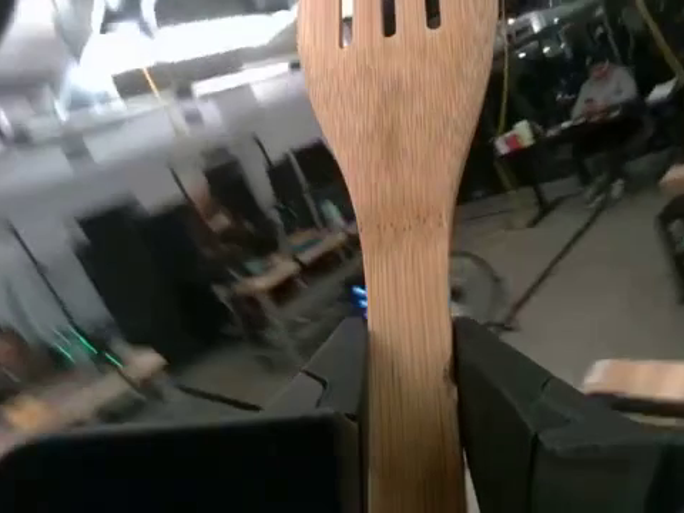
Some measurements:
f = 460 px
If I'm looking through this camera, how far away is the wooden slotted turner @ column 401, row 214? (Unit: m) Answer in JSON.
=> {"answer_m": 0.10}
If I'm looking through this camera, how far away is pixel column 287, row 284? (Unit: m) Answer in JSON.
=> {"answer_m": 3.66}
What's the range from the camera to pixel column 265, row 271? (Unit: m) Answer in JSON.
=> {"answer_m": 3.64}
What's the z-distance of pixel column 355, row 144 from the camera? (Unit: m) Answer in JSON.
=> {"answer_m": 0.10}
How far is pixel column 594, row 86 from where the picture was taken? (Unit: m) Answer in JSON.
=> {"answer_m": 4.03}
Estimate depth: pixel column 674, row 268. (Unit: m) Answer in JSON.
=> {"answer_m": 2.21}
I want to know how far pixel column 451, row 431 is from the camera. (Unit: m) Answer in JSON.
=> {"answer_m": 0.09}
